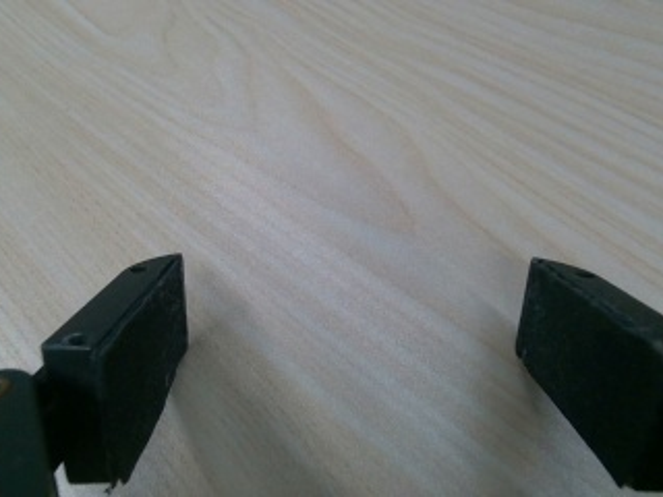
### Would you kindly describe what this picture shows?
The picture shows two black gripper fingers, one on each side, over an otherwise empty, light wood-grain surface.

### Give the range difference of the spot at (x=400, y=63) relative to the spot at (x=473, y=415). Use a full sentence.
The spot at (x=400, y=63) is more remote from the camera than the spot at (x=473, y=415) by 5.5 centimeters.

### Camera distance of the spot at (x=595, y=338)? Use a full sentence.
Seen from the camera, the spot at (x=595, y=338) lies at a depth of 7.3 centimeters.

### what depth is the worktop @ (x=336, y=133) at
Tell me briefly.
The worktop @ (x=336, y=133) sits 13.8 centimeters from the camera.

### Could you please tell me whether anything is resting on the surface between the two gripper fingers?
No, there is nothing on the surface between the gripper fingers.

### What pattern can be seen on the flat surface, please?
A pale wood grain pattern

